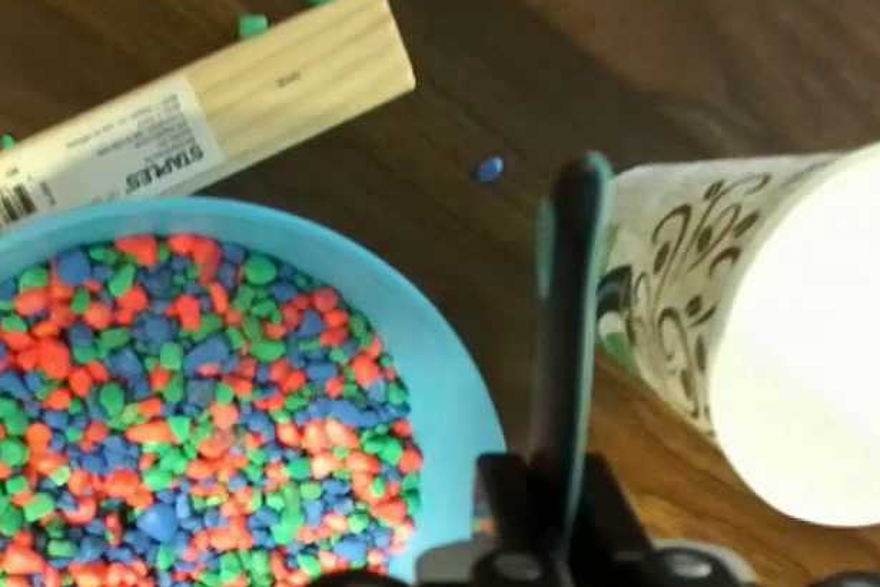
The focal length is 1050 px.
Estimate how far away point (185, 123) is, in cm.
29.0
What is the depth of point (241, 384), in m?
0.273
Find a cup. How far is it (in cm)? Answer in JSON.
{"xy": [830, 285], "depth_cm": 22.4}
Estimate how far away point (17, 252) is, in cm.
23.8
